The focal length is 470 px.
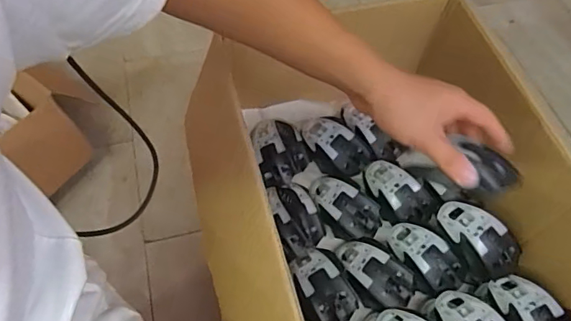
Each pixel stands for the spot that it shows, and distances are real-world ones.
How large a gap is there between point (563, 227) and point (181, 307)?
0.78 m

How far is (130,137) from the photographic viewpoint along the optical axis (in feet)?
4.14

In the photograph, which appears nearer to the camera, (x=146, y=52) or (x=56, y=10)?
(x=56, y=10)

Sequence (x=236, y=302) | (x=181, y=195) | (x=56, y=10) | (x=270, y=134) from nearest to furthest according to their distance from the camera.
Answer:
(x=56, y=10) → (x=236, y=302) → (x=270, y=134) → (x=181, y=195)

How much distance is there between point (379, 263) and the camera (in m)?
0.63

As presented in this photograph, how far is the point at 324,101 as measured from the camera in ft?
2.66

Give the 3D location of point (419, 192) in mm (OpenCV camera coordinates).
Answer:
(199, 47, 702)

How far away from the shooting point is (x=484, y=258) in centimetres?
61.3

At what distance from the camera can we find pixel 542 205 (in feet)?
2.04

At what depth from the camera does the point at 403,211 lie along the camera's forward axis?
69.9cm

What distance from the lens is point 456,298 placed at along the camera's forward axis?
2.004ft

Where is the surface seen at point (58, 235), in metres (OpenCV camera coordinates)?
(-0.192, 0.063, 0.401)

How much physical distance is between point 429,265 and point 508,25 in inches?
45.08

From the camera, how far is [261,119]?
79.5cm

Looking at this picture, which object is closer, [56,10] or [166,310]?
[56,10]

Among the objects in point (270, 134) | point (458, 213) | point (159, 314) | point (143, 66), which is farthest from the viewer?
point (143, 66)

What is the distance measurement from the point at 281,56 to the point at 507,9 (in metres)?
1.38

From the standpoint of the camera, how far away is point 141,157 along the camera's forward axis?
1246 mm

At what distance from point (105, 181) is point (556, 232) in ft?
3.33

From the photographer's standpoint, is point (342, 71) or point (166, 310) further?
point (166, 310)

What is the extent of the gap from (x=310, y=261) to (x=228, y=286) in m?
0.12

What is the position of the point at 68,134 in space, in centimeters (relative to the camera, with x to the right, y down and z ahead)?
(-53.1, -6.5, 116.1)

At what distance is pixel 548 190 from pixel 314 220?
0.31 meters
